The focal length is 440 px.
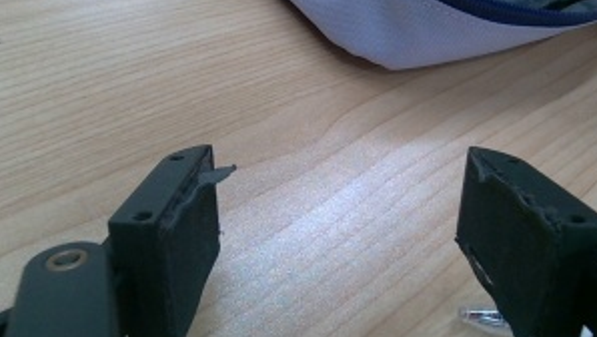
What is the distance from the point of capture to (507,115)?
174 millimetres

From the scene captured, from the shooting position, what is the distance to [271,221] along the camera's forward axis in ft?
0.432

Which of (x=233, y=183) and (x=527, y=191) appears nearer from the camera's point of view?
(x=527, y=191)

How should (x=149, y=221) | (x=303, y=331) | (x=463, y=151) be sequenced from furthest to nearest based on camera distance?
(x=463, y=151), (x=303, y=331), (x=149, y=221)

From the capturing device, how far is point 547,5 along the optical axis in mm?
201

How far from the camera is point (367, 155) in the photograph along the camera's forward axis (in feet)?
0.497

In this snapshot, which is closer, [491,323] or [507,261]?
[507,261]

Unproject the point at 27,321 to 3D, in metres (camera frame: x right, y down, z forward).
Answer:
(-0.035, 0.020, 0.057)

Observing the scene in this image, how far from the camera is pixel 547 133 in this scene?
6.79 inches

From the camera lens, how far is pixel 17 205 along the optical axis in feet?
0.401

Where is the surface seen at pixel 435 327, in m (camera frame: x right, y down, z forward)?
(0.039, 0.046, 0.121)

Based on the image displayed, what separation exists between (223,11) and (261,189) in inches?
3.34

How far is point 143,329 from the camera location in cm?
7.4

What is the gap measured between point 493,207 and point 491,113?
0.318ft

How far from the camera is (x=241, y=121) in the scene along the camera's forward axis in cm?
15.1

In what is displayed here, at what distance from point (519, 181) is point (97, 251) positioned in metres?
0.078

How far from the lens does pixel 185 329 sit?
0.079 metres

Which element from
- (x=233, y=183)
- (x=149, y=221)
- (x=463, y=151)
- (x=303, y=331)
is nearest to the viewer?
(x=149, y=221)

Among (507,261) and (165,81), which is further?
(165,81)

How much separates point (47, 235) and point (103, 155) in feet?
0.094

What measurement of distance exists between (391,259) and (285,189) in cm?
3.9

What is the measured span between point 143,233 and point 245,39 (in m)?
0.121

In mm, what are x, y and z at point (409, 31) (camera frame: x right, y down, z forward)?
(39, -48, 153)
